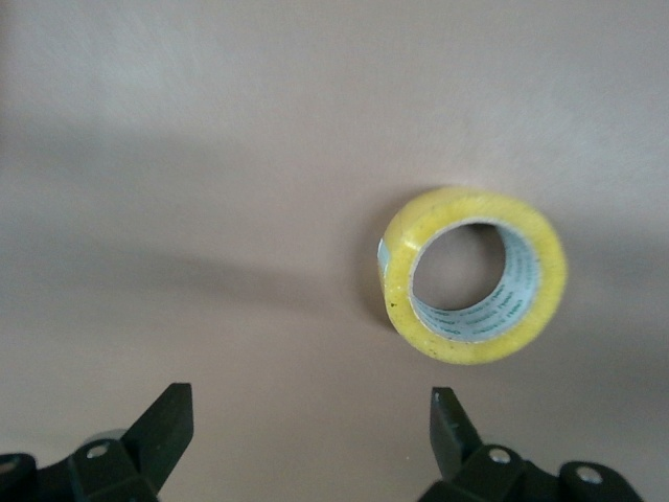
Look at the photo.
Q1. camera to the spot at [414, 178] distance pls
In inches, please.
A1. around 10.8in

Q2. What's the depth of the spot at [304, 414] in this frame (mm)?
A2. around 321mm

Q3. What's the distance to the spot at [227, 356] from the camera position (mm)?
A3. around 309mm

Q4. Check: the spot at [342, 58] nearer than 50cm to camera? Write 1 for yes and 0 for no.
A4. 1

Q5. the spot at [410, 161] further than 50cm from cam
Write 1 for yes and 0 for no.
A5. 0

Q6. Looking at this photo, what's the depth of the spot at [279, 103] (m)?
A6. around 0.264m

